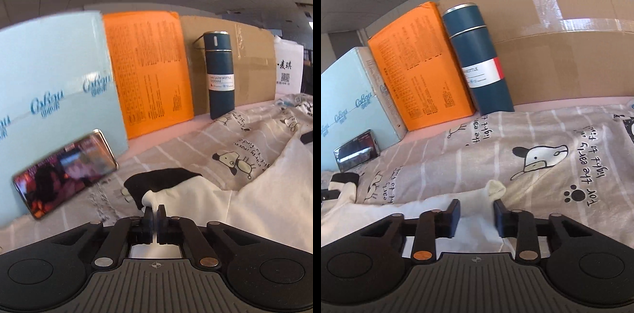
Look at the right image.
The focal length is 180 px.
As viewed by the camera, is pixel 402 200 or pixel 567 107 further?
pixel 567 107

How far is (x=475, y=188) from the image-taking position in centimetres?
18.8

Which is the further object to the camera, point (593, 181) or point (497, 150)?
point (497, 150)

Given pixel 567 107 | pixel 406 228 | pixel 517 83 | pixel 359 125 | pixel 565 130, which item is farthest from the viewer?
pixel 359 125

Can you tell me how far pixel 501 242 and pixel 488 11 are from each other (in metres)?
0.360

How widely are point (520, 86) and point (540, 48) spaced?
91mm

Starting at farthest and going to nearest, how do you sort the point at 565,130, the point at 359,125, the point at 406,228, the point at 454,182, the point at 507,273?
the point at 359,125 > the point at 565,130 > the point at 454,182 > the point at 406,228 > the point at 507,273

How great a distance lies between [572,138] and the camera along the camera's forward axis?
18.3cm

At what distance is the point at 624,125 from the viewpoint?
167 millimetres

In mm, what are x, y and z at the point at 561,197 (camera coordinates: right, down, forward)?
(72, 35, 139)

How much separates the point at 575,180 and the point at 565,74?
245 millimetres

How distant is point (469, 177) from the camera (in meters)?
0.200

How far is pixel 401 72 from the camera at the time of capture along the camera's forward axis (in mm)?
364

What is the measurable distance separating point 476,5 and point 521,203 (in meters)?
0.287

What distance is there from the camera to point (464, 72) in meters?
0.276

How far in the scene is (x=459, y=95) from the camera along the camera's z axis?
372 millimetres

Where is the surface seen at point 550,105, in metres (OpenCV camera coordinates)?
(0.143, -0.100, 0.324)

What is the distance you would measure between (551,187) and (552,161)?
33mm

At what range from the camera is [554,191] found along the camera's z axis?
0.147 m

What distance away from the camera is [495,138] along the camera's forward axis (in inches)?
10.62

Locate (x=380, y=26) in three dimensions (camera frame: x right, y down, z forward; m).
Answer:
(-2.159, -2.958, 2.819)

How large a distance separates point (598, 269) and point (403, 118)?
48.8cm

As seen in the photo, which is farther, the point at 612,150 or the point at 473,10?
the point at 473,10
